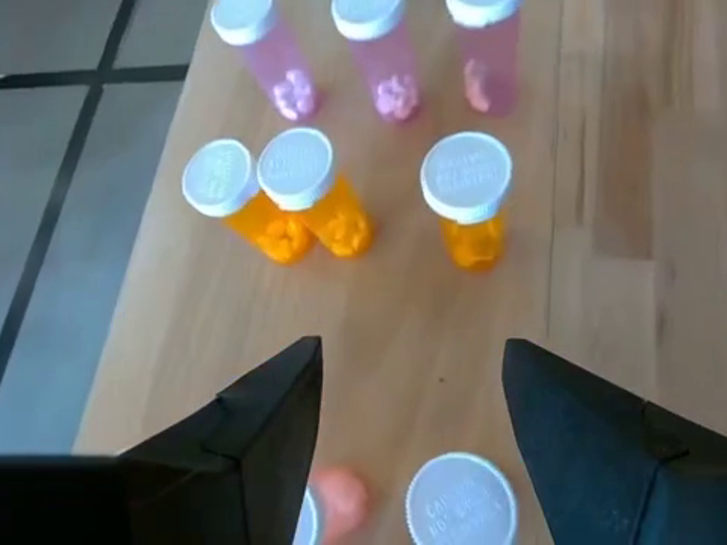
Prompt: Of the pale red bottles seen at (461, 497) and point (670, 186), which is a longer way from the camera? Answer in a sentence.
Response: Measured from the camera, the farther of the pale red bottles seen at (461, 497) and point (670, 186) is point (670, 186).

Prompt: Work out how far point (645, 32) is from the camera's viewpoint. Answer in a sentence.
Response: From the lens, point (645, 32) is about 36.6 cm away.

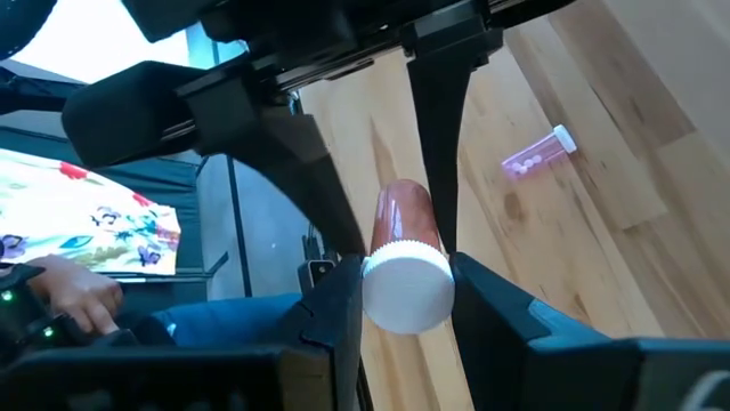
Prompt: Of the white cap seen at (407, 290) and point (205, 356), which is a longer way from the camera? Answer in a sentence.
Response: Measured from the camera, the farther of the white cap seen at (407, 290) and point (205, 356) is the white cap seen at (407, 290).

Prompt: Work out how far point (32, 392) is from the camera's viewpoint. Answer in a sentence.
Response: From the lens, point (32, 392) is about 3.5 cm away.

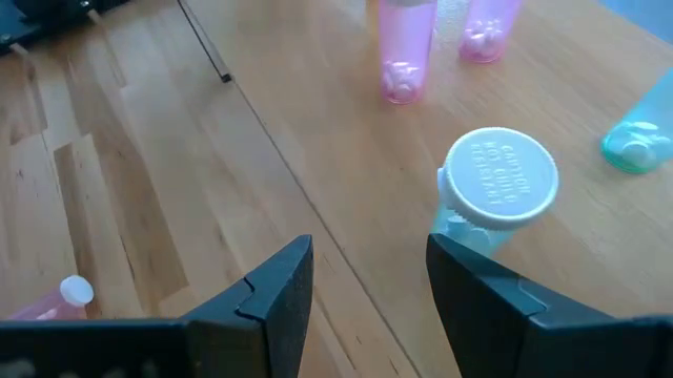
Prompt: Of point (204, 100) and point (450, 118), which is a longer way from the camera? Answer in a sentence.
Response: Measured from the camera, the farther of point (204, 100) and point (450, 118) is point (204, 100).

Prompt: Work out how far point (271, 246) is from the camera's viewpoint. Answer in a sentence.
Response: From the lens, point (271, 246) is about 30.0 cm away.

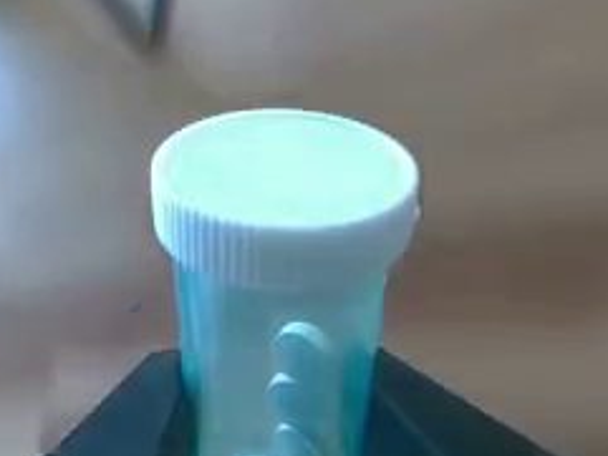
Prompt: Of the blue-green bottle seen at (276, 381) and point (170, 326), which is a longer way from the camera? Answer in a sentence.
Response: Measured from the camera, the farther of the blue-green bottle seen at (276, 381) and point (170, 326) is point (170, 326).

Prompt: Work out how far point (473, 427) is from the camera's viewpoint. Answer in a sentence.
Response: From the lens, point (473, 427) is about 8.4 cm away.

